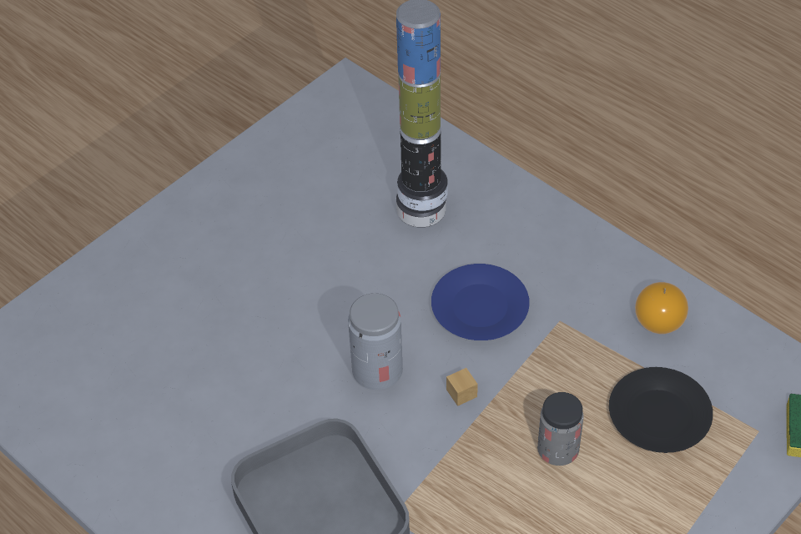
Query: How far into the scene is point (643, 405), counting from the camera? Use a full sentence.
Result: From the viewpoint of this photo, point (643, 405) is 2.23m away.
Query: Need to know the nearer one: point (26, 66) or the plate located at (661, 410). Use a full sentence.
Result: Measured from the camera, the closer of point (26, 66) and the plate located at (661, 410) is the plate located at (661, 410).
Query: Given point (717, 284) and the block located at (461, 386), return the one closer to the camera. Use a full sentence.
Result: Comparing point (717, 284) and the block located at (461, 386), the smaller distance from the camera belongs to the block located at (461, 386).
